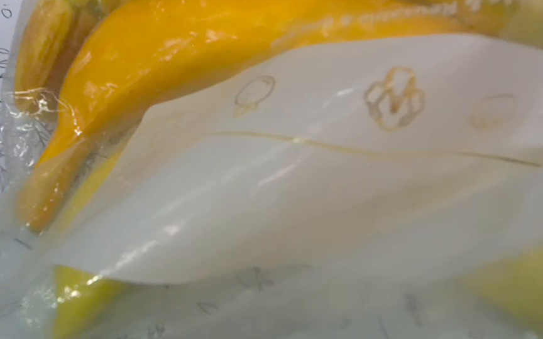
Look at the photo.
[request] Distance of the point at (472, 39) from the lens? Roughly is fine.
[reply] 10 cm.
[request] Can you tell me which is farther away, the point at (531, 106) or the point at (2, 54)?
[reply] My answer is the point at (2, 54).
[request] How far away from the viewer does the point at (227, 21) sit? Roughly is fine.
[reply] That's 11 cm.
[request] Estimate the distance between the camera and the point at (340, 39). Roughly is fine.
[reply] Roughly 11 cm from the viewpoint.
[request] How far is the point at (227, 21) away from the point at (340, 39)? Roughly is fine.
[reply] About 3 cm apart.
